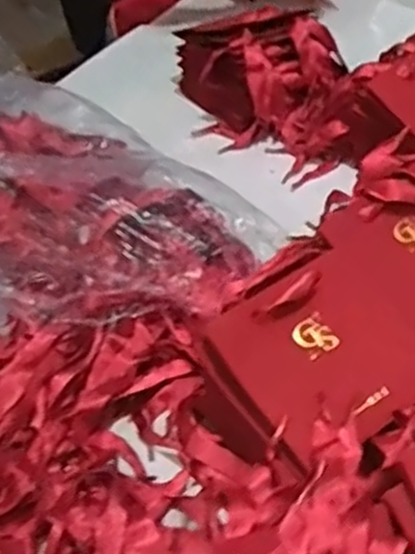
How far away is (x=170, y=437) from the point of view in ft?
2.152

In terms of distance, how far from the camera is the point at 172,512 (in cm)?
59.4

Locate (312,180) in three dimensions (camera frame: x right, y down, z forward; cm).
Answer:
(12.2, -10.8, 87.6)

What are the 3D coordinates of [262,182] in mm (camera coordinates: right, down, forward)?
(66, -106, 891)

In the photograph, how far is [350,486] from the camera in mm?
488

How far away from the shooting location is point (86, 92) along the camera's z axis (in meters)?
1.105

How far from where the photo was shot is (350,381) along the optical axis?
1.815 ft

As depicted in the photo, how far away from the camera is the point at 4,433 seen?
2.199 ft

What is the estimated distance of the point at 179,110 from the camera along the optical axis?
1047mm

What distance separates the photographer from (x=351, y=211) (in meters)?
0.630

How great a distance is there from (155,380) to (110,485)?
10.8 centimetres

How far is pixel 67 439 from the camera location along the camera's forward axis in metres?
0.642

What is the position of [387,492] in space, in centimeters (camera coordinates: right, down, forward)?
(11.8, 14.3, 47.4)

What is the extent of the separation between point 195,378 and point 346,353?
0.507 feet
